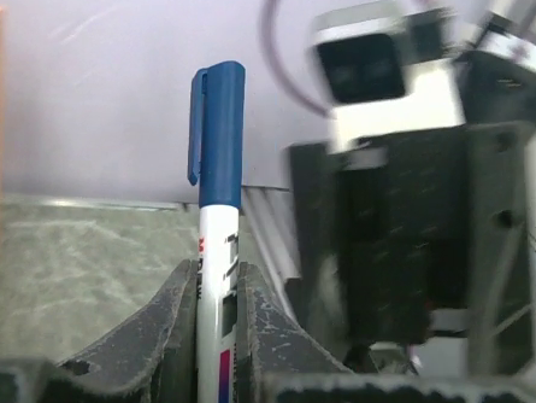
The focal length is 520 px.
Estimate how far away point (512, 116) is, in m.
0.283
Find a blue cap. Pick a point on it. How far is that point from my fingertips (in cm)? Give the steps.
Where the fingertips would meet: at (223, 273), depth: about 14.9 cm
Blue cap: at (218, 81), depth: about 13.8 cm
Ahead = object depth - fingertip depth = 13.8 - 14.9 = -1.1 cm
Right of the fingertips: about -0.1 cm
Down from the fingertips: about -5.2 cm
Distance = sqrt(ahead^2 + right^2 + down^2) = sqrt((-1.1)^2 + (-0.1)^2 + (-5.2)^2) = 5.3 cm
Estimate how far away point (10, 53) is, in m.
0.569
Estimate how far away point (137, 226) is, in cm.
66.0
